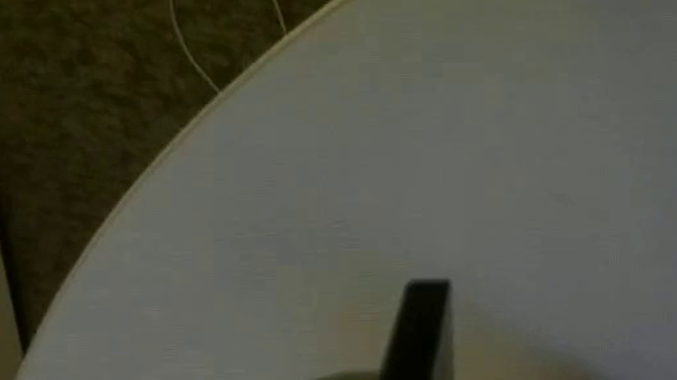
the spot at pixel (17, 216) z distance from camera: 76.3 in
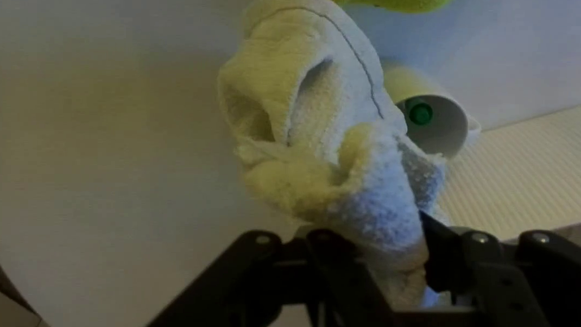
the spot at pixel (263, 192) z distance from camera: 5.5 in
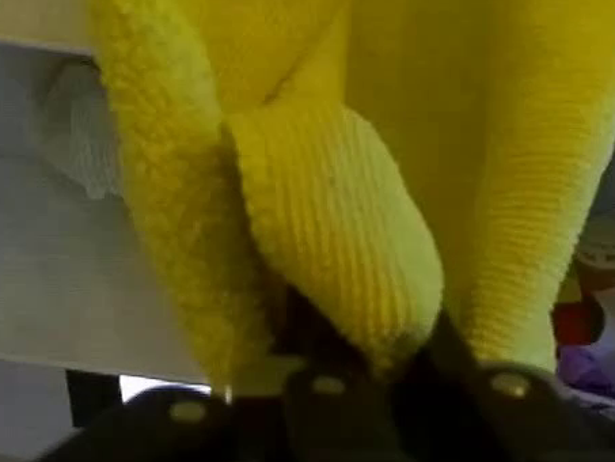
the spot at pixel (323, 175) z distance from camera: 5.7 in
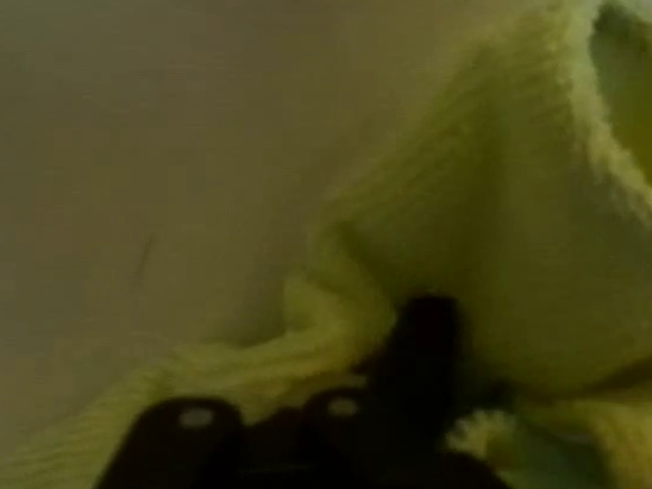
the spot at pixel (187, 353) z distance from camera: 6.6 in
